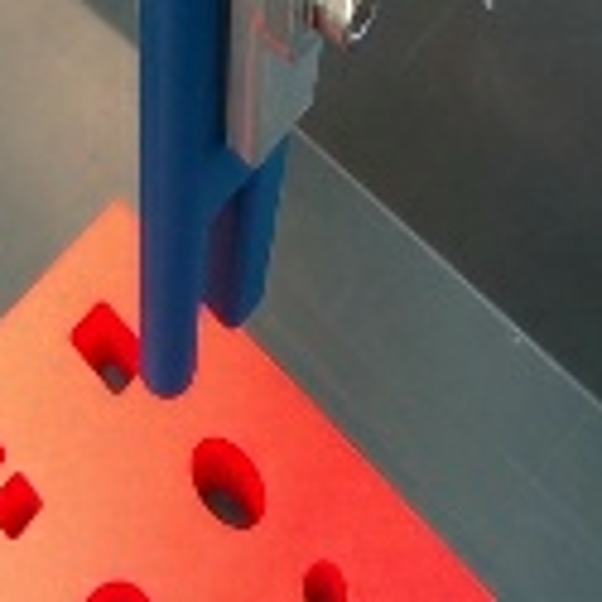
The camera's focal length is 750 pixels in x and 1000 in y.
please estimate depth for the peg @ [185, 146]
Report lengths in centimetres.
Depth: 13.3 centimetres.
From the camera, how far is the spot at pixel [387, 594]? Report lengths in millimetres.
About 330 millimetres.
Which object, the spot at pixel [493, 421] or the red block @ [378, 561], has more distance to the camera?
The spot at pixel [493, 421], it's more distant.
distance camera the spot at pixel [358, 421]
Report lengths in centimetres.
I'd say 41.3 centimetres.
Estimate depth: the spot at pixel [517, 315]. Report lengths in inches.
Maybe 17.7 inches.
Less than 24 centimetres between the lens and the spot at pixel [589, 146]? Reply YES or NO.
NO
